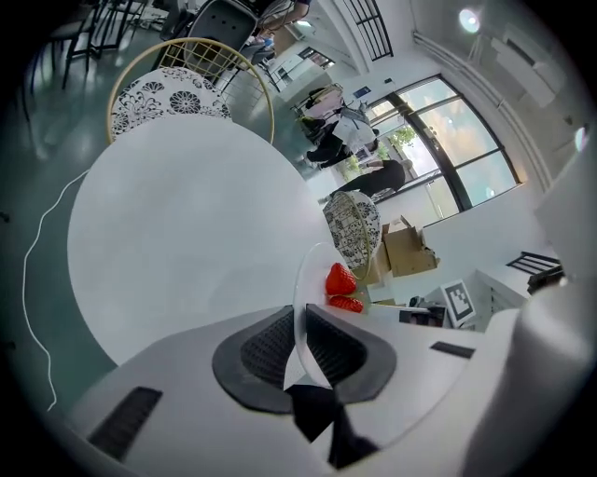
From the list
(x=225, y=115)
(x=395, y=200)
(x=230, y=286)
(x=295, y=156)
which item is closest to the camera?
(x=230, y=286)

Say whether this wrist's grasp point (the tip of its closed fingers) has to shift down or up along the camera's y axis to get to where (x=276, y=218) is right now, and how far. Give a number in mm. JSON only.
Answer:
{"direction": "up", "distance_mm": 90}

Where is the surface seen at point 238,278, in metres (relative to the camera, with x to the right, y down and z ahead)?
(-0.076, 0.050, 0.163)

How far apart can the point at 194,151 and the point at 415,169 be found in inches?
158.66

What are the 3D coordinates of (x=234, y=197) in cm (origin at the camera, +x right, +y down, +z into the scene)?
(-9.9, -6.1, 19.9)

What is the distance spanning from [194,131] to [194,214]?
152mm

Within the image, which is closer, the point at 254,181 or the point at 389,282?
the point at 254,181

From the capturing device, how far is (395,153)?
2793 millimetres

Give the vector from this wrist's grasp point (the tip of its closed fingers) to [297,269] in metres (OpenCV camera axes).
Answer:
(-0.013, 0.006, 0.147)

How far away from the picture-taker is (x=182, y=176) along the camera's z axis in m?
0.139

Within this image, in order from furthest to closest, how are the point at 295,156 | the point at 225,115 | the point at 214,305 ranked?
1. the point at 295,156
2. the point at 225,115
3. the point at 214,305

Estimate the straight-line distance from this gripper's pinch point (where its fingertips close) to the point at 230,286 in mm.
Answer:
98

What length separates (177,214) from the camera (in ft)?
0.415

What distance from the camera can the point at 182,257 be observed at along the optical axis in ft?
0.390

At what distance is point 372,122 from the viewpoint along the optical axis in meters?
2.504

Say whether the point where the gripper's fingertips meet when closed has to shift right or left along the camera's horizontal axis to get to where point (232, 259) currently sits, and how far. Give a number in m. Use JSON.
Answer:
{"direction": "left", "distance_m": 0.092}

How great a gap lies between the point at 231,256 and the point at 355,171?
4.217 metres

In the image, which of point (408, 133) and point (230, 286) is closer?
point (230, 286)

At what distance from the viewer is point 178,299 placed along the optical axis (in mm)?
103

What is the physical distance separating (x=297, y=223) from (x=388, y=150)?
13.323 feet

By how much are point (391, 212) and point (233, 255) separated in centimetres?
359.1

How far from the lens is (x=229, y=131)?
22.6cm

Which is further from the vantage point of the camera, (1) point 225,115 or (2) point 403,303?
(2) point 403,303

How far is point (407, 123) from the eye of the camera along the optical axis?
2.396 meters

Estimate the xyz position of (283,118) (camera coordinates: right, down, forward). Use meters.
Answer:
(-0.376, -2.681, 2.608)

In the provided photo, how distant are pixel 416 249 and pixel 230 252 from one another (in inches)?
107.55

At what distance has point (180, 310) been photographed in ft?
0.327
